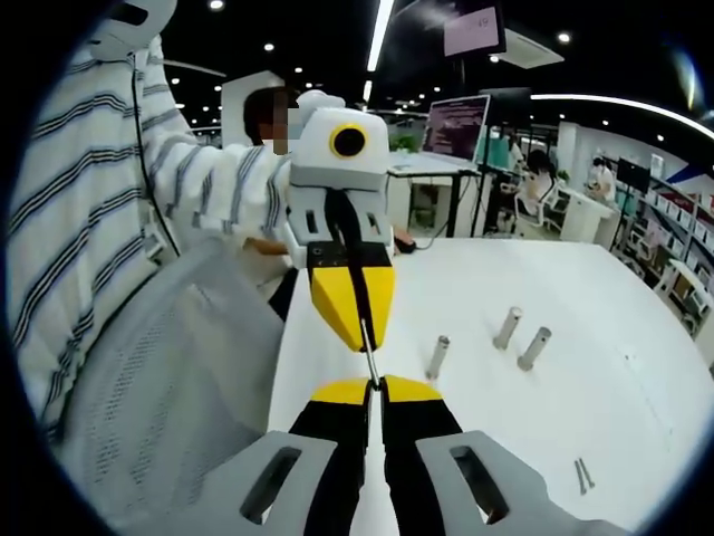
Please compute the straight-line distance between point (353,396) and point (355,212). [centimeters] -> 12.7
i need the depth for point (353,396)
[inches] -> 3.4
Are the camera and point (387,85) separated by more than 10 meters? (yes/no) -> no
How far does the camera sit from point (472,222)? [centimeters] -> 198.0
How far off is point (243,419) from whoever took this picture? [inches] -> 7.9
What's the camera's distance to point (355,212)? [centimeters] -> 17.1
